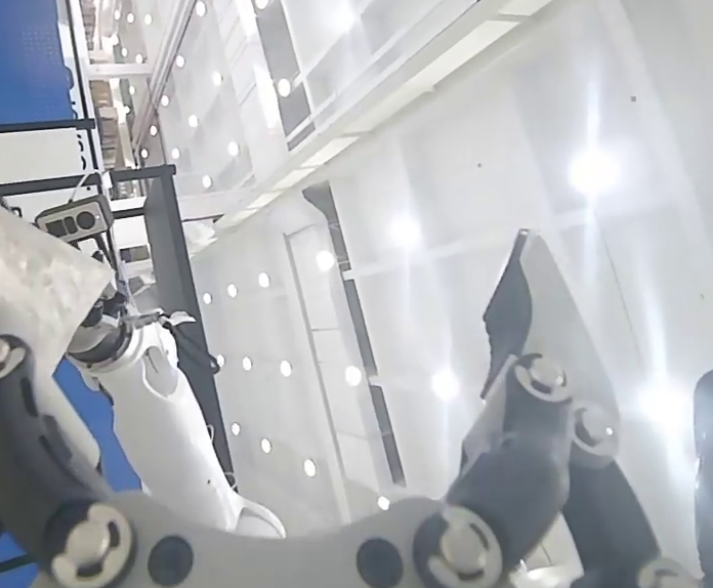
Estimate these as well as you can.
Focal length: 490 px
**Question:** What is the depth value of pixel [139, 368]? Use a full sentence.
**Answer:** From where the picture was taken, pixel [139, 368] is about 513 mm away.

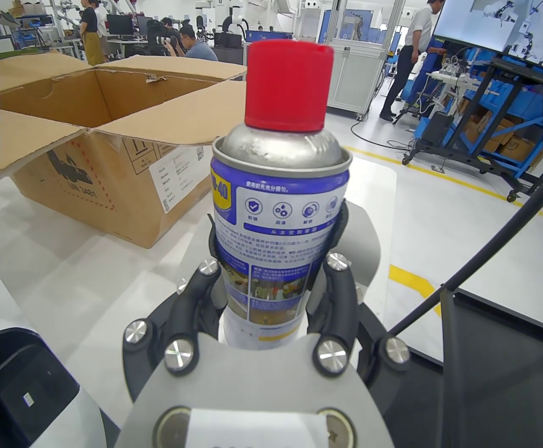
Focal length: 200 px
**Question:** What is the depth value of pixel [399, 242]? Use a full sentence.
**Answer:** From where the picture was taken, pixel [399, 242] is about 1167 mm away.

